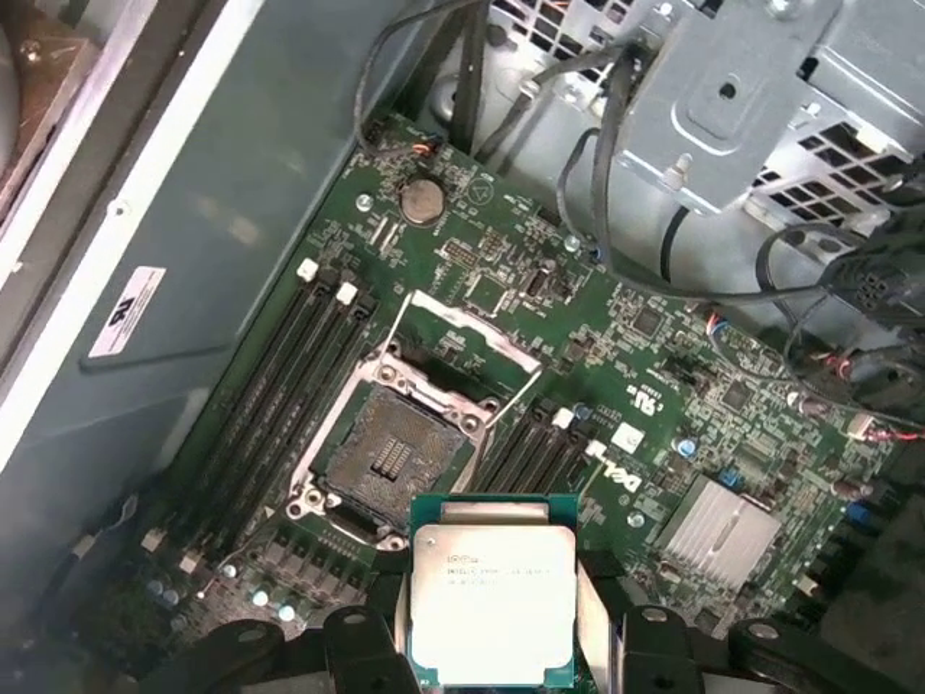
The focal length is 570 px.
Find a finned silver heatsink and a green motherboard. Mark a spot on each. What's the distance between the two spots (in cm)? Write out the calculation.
Finned silver heatsink: pixel (717, 535), depth: about 27.9 cm
Green motherboard: pixel (633, 420), depth: about 28.5 cm
Difference across the image: about 6.9 cm
Depth difference = 28.5 - 27.9 = 0.6 cm
Distance = sqrt(difference across the image^2 + depth difference^2) = sqrt(6.9^2 + 0.6^2) = 6.9 cm
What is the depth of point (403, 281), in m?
0.278
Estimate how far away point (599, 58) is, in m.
0.244
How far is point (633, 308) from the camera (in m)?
0.281
